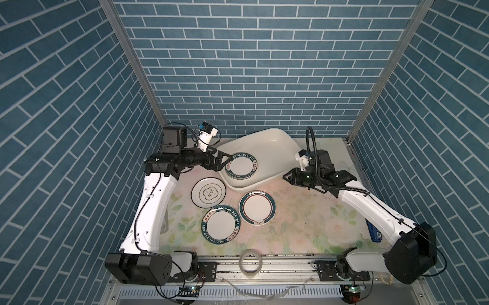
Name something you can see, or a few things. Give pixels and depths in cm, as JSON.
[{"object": "green rimmed plate", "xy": [220, 224], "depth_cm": 86.7}, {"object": "green red rimmed plate", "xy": [256, 207], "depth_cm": 92.6}, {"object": "white cloud-pattern plate", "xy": [207, 193], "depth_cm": 97.5}, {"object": "white cable tie strip", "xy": [270, 297], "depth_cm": 69.9}, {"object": "clear tape roll", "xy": [248, 274], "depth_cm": 71.4}]
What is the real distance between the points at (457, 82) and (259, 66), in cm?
72.7
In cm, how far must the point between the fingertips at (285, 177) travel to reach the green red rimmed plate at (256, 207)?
23.3
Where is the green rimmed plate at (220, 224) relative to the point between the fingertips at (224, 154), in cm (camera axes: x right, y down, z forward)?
-4.2, 32.3, 16.2
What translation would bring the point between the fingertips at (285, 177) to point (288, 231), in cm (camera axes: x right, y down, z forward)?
2.4, 25.6, 5.1
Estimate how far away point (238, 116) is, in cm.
114.1
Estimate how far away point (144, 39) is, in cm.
81.1
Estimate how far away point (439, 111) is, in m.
0.670
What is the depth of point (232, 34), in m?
0.800
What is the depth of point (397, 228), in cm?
43.4
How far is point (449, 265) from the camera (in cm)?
63.6
